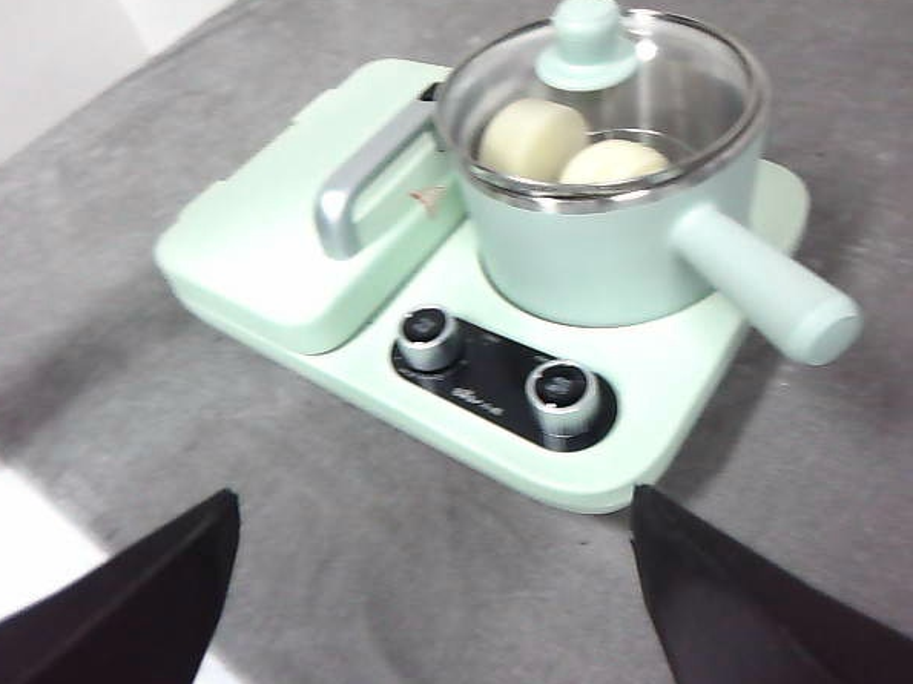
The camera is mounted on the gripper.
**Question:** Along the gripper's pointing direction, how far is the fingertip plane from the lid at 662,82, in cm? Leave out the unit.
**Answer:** 29

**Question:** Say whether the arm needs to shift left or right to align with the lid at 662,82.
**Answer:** right

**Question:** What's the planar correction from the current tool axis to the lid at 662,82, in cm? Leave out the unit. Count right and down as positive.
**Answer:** [12, -7]

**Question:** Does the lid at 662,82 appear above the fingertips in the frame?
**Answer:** yes

